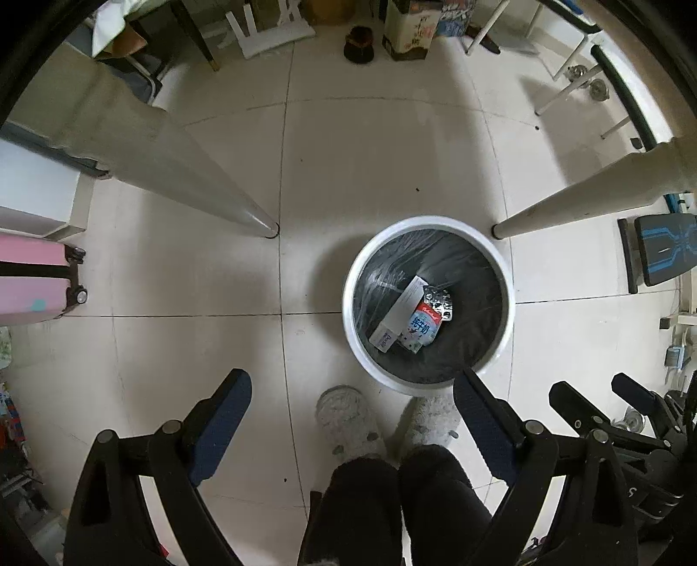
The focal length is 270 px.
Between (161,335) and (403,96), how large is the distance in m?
1.031

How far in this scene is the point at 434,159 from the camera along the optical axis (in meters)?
0.649

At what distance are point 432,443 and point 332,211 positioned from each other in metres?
0.615

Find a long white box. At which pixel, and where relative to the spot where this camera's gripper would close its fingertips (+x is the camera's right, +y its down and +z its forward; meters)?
(399, 314), offset (0.082, -0.003, 0.304)

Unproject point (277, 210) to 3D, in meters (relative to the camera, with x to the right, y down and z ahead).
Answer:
(-0.184, -0.217, 0.643)

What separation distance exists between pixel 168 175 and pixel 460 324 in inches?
19.51

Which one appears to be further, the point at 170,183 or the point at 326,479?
the point at 326,479

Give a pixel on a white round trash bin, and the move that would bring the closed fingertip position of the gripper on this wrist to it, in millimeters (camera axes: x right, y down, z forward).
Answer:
[508, 279], offset (226, -57, 200)

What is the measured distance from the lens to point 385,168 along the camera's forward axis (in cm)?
64.8

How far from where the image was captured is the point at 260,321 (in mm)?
630

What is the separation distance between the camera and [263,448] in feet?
2.019

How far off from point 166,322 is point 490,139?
1125 mm

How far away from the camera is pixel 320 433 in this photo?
62.1cm

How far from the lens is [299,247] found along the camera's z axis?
25.14 inches

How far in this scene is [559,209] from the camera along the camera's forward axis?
342 millimetres

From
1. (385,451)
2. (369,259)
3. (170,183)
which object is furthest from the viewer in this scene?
(385,451)

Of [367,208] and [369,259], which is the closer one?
[369,259]

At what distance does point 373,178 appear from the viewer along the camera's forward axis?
0.647 meters

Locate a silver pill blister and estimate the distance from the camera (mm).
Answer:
(439, 303), 498 mm

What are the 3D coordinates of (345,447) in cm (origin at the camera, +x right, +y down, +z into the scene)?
(-0.9, 36.2, 55.6)

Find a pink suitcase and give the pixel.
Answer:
(35, 283)
